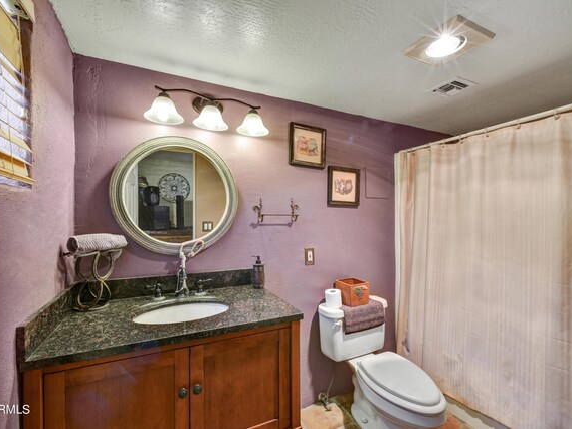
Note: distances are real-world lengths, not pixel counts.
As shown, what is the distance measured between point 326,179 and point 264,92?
0.71m

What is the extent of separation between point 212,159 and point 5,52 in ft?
2.82

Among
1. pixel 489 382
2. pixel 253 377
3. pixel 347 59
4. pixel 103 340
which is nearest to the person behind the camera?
pixel 103 340

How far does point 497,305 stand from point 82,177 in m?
2.36

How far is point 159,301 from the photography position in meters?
1.23

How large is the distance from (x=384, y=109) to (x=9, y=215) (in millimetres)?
2023

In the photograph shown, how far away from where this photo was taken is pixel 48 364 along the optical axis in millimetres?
727

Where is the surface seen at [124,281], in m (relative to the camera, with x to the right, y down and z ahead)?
(-0.83, 0.34, 1.24)

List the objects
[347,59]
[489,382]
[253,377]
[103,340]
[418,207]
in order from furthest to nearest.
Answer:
[418,207] → [489,382] → [347,59] → [253,377] → [103,340]

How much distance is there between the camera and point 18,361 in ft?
2.31

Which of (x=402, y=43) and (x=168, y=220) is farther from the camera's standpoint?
(x=168, y=220)

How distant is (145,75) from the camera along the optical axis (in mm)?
1329

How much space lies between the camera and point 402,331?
2026 millimetres

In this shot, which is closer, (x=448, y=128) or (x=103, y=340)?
(x=103, y=340)

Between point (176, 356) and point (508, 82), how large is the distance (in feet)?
7.20

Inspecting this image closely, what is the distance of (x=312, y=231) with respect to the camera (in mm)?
1767

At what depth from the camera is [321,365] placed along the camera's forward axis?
5.82ft

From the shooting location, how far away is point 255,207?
1.57m

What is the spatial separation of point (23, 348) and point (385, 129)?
234cm

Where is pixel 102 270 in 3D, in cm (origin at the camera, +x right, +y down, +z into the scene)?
(-92, 28, 122)

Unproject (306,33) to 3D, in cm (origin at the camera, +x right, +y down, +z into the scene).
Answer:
(8, -78, 107)

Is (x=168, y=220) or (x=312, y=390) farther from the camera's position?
(x=312, y=390)

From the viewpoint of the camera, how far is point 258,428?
1.05m
